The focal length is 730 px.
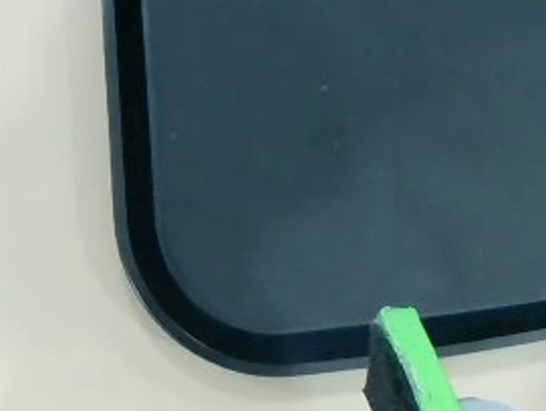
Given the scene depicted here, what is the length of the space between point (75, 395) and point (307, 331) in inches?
3.54

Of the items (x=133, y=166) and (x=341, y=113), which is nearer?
(x=133, y=166)

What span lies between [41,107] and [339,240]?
12.4 cm

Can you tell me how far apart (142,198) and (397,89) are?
0.108 m

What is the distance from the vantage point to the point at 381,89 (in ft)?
0.922

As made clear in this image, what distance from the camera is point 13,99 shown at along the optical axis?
10.33 inches

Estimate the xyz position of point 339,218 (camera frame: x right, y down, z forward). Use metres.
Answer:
(0.025, 0.005, 0.276)

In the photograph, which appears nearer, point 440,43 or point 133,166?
point 133,166

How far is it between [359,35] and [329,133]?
4.2 cm

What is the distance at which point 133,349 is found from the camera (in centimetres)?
26.6

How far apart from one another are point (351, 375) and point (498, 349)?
2.47 inches

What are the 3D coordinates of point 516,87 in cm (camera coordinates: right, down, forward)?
(10.2, -4.7, 29.1)

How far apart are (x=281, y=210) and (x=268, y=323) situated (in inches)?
1.66

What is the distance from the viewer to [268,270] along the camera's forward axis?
0.271 metres

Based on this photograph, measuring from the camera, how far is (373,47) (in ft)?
0.923

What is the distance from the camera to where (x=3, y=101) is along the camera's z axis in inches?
10.30

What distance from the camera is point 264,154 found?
272 mm

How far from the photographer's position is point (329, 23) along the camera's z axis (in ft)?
0.916

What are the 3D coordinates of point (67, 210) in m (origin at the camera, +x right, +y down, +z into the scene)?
(-0.076, 0.003, 0.264)

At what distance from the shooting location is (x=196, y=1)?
0.271 metres
